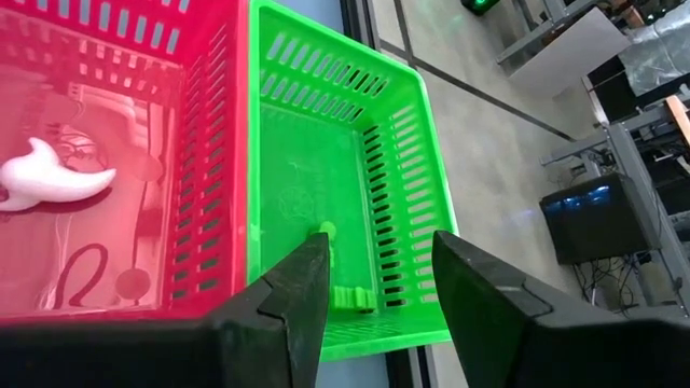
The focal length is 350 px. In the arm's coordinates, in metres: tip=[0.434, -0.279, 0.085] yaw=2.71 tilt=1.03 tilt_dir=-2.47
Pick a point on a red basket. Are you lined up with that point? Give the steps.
Red basket: pixel (123, 69)
Spot straight below the gripper: (262, 300)
Error right in the picture: about -0.085 m
Error up in the picture: about 0.095 m
Picture right, in the arm's axes = (cos(yaw), sin(yaw)) = (cos(2.71), sin(2.71)) = (-0.908, 0.418)
Picture up, in the arm's axes = (-sin(yaw), cos(yaw)) = (-0.418, -0.908)
Move = error right * picture right + error up * picture up = -0.085 * (-0.908, 0.418) + 0.095 * (-0.418, -0.908) = (0.037, -0.122) m
Goal = tip + move = (0.434, -0.279) + (0.037, -0.122) = (0.471, -0.401) m
Length of the move = sqrt(0.037^2 + (-0.122)^2) = 0.127 m
Lined up (within 0.02 m)? 0.127 >= 0.02, so no
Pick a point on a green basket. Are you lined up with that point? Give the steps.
Green basket: pixel (348, 174)
Spot straight below the gripper: (262, 300)
Error right in the picture: about 0.047 m
Error up in the picture: about 0.086 m
Picture right, in the arm's axes = (cos(yaw), sin(yaw)) = (cos(2.71), sin(2.71)) = (-0.908, 0.418)
Picture up, in the arm's axes = (-sin(yaw), cos(yaw)) = (-0.418, -0.908)
Move = error right * picture right + error up * picture up = 0.047 * (-0.908, 0.418) + 0.086 * (-0.418, -0.908) = (-0.079, -0.058) m
Goal = tip + move = (0.434, -0.279) + (-0.079, -0.058) = (0.355, -0.337) m
Length of the move = sqrt((-0.079)^2 + (-0.058)^2) = 0.098 m
Lined up (within 0.02 m)? 0.098 >= 0.02, so no
